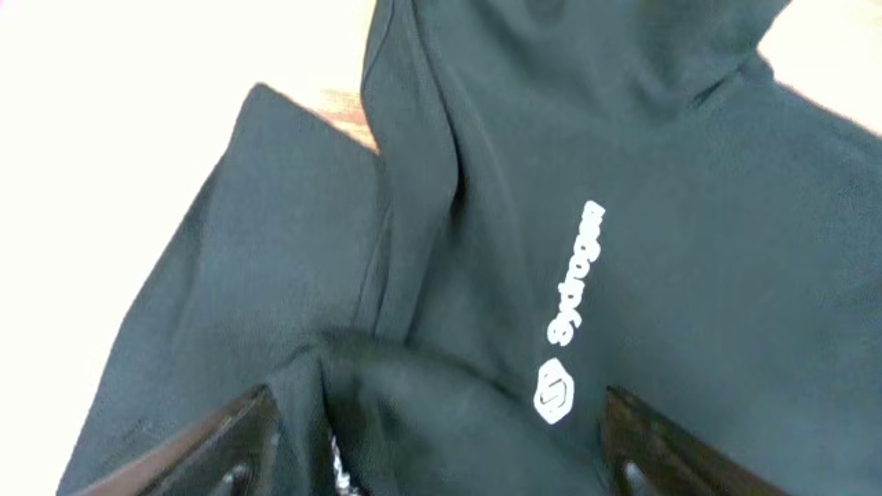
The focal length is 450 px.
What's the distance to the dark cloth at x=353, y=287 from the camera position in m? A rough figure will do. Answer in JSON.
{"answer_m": 0.17}
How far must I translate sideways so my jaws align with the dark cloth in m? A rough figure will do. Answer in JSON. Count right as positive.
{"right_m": -0.03}
